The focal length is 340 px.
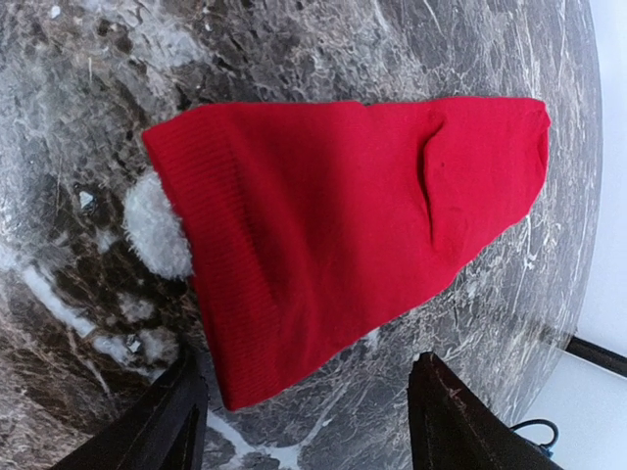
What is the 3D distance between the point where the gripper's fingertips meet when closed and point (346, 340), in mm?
32

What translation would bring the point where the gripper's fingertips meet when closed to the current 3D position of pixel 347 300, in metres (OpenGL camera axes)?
(0.013, 0.009, -0.025)

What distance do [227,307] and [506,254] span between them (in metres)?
0.192

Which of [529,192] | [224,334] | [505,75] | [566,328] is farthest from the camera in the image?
[566,328]

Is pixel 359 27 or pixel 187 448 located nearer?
pixel 187 448

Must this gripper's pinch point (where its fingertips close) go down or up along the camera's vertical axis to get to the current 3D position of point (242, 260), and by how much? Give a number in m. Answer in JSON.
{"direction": "up", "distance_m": 0.024}

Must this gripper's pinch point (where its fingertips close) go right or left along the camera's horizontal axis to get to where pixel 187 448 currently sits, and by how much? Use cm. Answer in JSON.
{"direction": "left", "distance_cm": 2.8}

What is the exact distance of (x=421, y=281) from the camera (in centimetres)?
12.4

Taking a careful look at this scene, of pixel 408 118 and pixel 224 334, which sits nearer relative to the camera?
pixel 224 334

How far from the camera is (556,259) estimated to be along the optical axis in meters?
0.284

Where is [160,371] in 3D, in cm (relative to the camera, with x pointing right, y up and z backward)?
(-4.2, -4.0, -8.7)

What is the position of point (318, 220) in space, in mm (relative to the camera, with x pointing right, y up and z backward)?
(4, 4, -93)

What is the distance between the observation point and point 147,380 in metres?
0.086

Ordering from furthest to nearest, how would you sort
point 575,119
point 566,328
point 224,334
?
point 566,328
point 575,119
point 224,334

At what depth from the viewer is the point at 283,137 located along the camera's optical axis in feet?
0.269

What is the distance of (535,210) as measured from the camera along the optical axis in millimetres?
212

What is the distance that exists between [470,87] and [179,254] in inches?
5.74

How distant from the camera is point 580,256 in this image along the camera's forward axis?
0.370 meters

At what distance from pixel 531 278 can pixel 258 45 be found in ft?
0.905

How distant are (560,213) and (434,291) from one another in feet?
0.786

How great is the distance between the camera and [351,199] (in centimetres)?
9.7

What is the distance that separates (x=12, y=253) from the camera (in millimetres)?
60

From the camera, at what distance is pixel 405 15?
106 mm

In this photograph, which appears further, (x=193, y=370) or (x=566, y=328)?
(x=566, y=328)

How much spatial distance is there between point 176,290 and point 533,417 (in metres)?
0.721

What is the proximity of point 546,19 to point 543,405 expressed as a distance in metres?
0.677

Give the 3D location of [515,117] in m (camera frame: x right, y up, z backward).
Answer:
(0.116, 0.065, -0.150)
